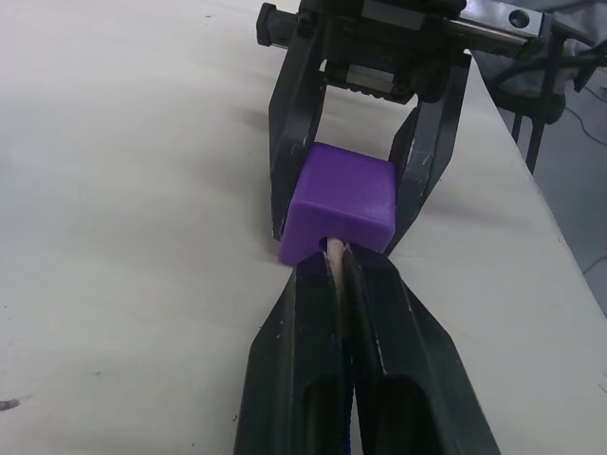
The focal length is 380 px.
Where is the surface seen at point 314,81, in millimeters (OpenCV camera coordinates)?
(4, -46, 122)

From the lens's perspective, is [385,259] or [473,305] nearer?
[385,259]

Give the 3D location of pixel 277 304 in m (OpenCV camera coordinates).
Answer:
(-0.005, 0.018, 0.081)

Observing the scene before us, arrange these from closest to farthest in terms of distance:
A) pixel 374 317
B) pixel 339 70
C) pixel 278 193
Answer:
pixel 374 317 < pixel 278 193 < pixel 339 70

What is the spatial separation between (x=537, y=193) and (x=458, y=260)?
7.5 cm

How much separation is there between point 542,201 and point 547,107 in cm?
95.3

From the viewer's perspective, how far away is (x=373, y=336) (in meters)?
0.06

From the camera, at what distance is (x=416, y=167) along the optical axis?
0.11 m

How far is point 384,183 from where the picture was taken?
0.11 meters

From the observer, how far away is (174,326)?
0.328 ft

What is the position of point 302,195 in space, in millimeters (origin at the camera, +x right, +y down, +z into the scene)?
(0, -7, 102)

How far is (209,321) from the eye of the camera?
10.2cm

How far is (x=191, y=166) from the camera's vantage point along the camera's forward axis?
145 mm

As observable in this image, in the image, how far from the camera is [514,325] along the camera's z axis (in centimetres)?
11.9

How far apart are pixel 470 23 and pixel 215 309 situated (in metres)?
0.11

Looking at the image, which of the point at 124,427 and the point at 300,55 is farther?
the point at 300,55

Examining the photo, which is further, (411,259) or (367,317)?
(411,259)

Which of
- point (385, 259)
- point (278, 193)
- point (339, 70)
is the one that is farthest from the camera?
point (339, 70)

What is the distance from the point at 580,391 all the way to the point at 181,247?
0.413 feet

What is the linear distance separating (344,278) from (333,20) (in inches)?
3.38

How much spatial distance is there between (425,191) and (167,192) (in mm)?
87

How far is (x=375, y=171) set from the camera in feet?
0.38

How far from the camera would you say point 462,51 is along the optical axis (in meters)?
0.12
